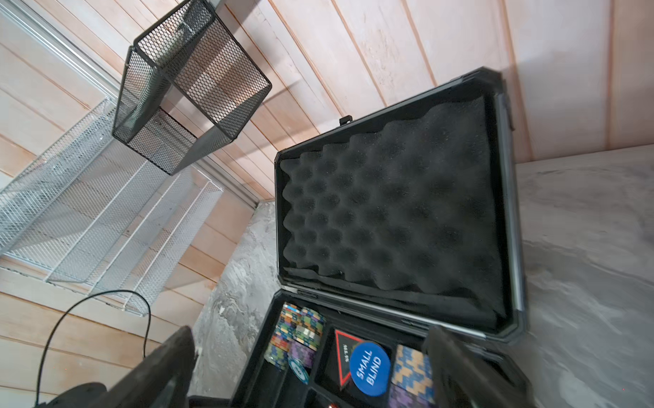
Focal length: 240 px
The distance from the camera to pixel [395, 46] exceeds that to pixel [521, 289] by 0.099 m.
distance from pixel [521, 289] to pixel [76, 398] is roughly 0.421 m
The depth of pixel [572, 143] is 0.305 m.
